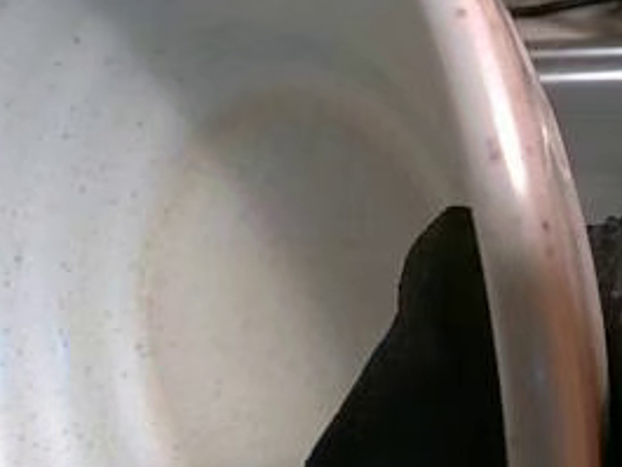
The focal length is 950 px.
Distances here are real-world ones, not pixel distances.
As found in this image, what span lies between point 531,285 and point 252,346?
97mm

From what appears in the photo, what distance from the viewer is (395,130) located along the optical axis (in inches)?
4.81

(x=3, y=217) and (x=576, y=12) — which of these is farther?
(x=576, y=12)

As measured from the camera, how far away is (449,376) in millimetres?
67

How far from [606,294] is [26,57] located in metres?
0.113

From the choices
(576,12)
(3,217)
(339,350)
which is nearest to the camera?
(339,350)

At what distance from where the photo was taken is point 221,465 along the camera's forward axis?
15.7 cm

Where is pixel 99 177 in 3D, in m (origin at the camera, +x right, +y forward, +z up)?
(-0.034, 0.162, 0.009)

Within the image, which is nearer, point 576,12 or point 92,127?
point 92,127

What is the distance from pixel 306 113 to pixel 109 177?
0.135ft

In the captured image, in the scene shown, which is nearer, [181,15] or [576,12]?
[181,15]

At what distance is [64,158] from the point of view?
16.2cm

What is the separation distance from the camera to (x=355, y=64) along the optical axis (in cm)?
12.3

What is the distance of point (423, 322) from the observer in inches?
2.83

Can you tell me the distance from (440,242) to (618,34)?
0.394m

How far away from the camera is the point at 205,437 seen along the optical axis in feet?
0.522

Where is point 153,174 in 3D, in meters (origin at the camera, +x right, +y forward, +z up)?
(-0.025, 0.158, 0.010)

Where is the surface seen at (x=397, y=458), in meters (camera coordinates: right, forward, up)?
(0.006, 0.063, -0.015)

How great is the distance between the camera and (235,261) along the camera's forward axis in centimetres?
15.3

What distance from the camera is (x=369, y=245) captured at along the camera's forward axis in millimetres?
133

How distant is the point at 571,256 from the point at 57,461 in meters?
0.126

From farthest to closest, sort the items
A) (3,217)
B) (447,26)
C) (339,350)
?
1. (3,217)
2. (339,350)
3. (447,26)

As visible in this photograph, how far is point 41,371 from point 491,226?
12.5 cm
